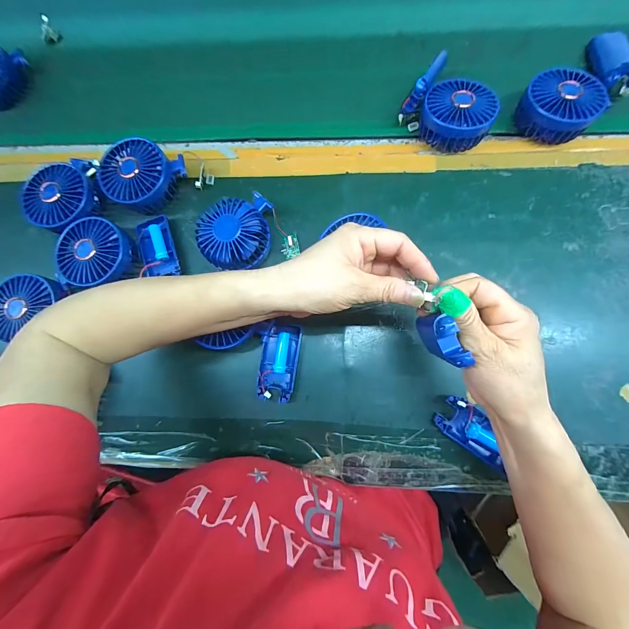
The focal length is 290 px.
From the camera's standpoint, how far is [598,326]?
13.23 inches

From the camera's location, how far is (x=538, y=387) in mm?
214

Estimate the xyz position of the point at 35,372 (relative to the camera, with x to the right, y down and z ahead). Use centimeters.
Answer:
(-20.4, 4.2, 21.3)

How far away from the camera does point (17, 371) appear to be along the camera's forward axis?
0.691 ft

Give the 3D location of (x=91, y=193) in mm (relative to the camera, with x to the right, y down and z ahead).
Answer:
(-282, -153, 369)

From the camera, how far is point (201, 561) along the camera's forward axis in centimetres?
18.5

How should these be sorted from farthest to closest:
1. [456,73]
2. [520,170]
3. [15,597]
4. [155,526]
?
[456,73]
[520,170]
[155,526]
[15,597]

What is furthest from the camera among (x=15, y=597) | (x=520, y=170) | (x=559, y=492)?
(x=520, y=170)

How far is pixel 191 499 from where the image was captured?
0.222 m

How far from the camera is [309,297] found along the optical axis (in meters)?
0.224

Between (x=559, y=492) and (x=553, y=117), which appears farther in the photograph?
(x=553, y=117)

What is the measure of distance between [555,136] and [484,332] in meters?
0.310

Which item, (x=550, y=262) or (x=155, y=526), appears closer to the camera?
(x=155, y=526)

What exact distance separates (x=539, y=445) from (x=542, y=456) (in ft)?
0.034

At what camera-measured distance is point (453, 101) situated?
0.347 meters

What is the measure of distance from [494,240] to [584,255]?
106mm

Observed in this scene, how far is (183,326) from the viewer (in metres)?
0.253

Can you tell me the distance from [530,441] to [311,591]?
19.1 cm

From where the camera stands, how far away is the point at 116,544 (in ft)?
0.578

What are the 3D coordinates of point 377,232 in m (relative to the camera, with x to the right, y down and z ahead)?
(0.048, -0.063, 0.225)

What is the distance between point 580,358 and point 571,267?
10.8cm

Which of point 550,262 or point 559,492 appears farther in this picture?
point 550,262

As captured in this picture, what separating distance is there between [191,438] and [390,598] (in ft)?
0.857
